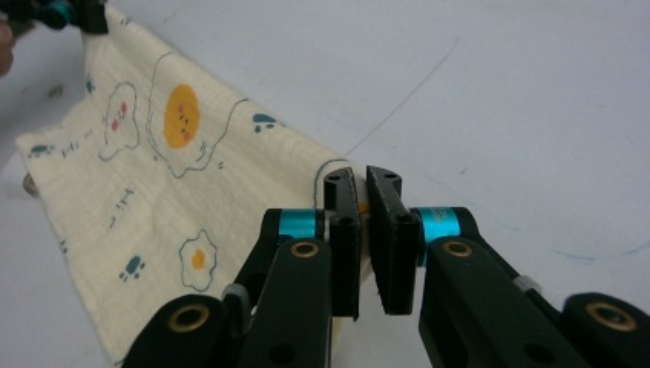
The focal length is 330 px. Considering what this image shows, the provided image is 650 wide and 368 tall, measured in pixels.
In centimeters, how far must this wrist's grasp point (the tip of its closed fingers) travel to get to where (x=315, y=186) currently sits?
2.8

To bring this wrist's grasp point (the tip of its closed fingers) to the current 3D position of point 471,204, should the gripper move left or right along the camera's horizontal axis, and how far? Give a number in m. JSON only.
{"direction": "right", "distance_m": 0.060}

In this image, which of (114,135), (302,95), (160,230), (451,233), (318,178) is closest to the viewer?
(451,233)

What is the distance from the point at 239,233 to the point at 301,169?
53 millimetres

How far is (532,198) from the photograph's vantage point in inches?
5.87

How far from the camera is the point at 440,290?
0.065m

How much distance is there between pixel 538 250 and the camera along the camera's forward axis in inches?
5.41

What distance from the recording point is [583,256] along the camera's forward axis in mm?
132

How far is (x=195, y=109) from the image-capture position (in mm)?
197

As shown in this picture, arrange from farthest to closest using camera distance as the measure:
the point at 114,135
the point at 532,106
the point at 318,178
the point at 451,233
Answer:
the point at 114,135
the point at 532,106
the point at 318,178
the point at 451,233

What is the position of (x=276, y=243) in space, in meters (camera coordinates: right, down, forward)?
(-0.012, 0.014, 0.081)

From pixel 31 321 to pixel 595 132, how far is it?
0.315 meters

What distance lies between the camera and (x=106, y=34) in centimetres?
25.3

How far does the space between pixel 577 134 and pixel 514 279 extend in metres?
0.133

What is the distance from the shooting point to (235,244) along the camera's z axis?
0.169m

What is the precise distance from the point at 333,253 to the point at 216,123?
0.443ft

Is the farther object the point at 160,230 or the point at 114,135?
the point at 114,135

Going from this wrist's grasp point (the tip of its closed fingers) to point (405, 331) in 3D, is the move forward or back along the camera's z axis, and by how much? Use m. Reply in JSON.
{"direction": "forward", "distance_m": 0.023}

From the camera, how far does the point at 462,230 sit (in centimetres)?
8.0

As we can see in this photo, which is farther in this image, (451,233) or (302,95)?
(302,95)

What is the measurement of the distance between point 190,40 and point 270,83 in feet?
0.398

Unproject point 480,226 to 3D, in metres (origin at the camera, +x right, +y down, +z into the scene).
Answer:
(0.070, 0.019, 0.149)

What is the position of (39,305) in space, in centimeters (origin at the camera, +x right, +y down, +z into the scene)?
(-16.7, 7.1, 19.3)

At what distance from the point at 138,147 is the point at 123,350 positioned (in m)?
0.133

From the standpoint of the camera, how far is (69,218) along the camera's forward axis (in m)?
0.223

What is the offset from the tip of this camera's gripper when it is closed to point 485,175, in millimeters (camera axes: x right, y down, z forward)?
(69, -10, 48)

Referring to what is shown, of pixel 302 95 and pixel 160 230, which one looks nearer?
pixel 160 230
